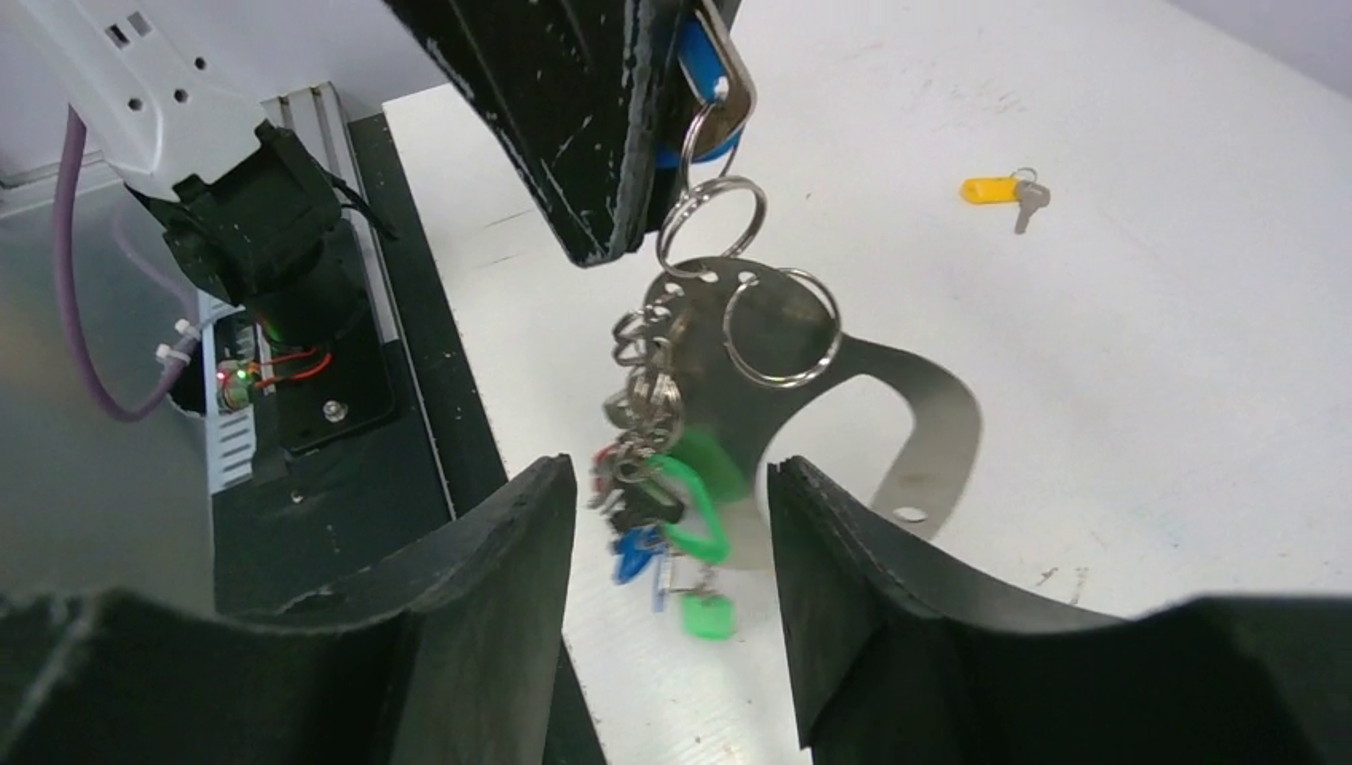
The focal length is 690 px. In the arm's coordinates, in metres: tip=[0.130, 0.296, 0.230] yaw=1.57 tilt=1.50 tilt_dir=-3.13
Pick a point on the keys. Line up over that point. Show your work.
Keys: pixel (646, 478)
Spot straight below the gripper: (714, 694)
Gap right in the image ≈ -0.010 m
Gap up in the image ≈ 0.013 m
Image right, in the arm's axes = (cos(yaw), sin(yaw)) = (cos(1.57), sin(1.57)) = (0.001, 1.000)
Image up, in the arm's axes = (-sin(yaw), cos(yaw)) = (-1.000, 0.001)
Move = gap right * image right + gap up * image up = -0.010 * (0.001, 1.000) + 0.013 * (-1.000, 0.001) = (-0.013, -0.010) m
New position = tip + move = (0.130, 0.296) + (-0.013, -0.010) = (0.117, 0.286) m
Distance to move = sqrt((-0.013)^2 + (-0.010)^2) = 0.016 m
Lined up to begin with (within 0.02 m)? 0.016 < 0.02, so yes
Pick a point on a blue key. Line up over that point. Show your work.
Blue key: pixel (710, 77)
Spot straight below the gripper: (714, 694)
Gap right in the image ≈ 0.012 m
Gap up in the image ≈ 0.026 m
Image right, in the arm's axes = (cos(yaw), sin(yaw)) = (cos(1.57), sin(1.57)) = (0.001, 1.000)
Image up, in the arm's axes = (-sin(yaw), cos(yaw)) = (-1.000, 0.001)
Move = gap right * image right + gap up * image up = 0.012 * (0.001, 1.000) + 0.026 * (-1.000, 0.001) = (-0.026, 0.012) m
New position = tip + move = (0.130, 0.296) + (-0.026, 0.012) = (0.104, 0.308) m
Distance to move = sqrt((-0.026)^2 + 0.012^2) = 0.029 m
Lined up to begin with (within 0.02 m)? 0.029 >= 0.02, so no
